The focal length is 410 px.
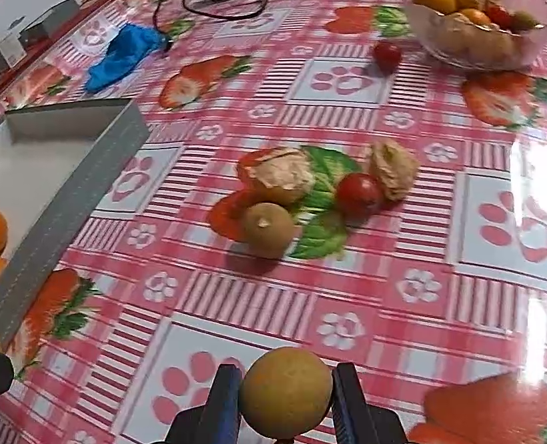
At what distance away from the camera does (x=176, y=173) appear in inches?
10.37

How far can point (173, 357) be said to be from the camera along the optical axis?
179 mm

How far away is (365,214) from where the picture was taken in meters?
0.207

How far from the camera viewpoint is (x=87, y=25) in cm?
47.9

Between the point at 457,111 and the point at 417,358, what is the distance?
6.76 inches

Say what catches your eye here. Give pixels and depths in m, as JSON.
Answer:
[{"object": "tan round fruit", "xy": [285, 391], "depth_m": 0.099}]

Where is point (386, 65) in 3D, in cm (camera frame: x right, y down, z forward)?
(8.3, -12.0, 28.5)

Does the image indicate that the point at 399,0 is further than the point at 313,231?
Yes

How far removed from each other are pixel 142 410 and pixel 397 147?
176mm

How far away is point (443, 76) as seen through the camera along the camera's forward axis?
276mm

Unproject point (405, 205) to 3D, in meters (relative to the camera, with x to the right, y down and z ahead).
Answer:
(0.068, -0.009, 0.205)

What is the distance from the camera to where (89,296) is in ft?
0.705

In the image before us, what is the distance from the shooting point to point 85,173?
0.251 meters

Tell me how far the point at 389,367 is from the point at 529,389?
6.0 centimetres

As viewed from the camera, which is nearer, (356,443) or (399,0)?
(356,443)

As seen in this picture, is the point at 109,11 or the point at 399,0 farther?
the point at 109,11

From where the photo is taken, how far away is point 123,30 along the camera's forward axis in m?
0.451
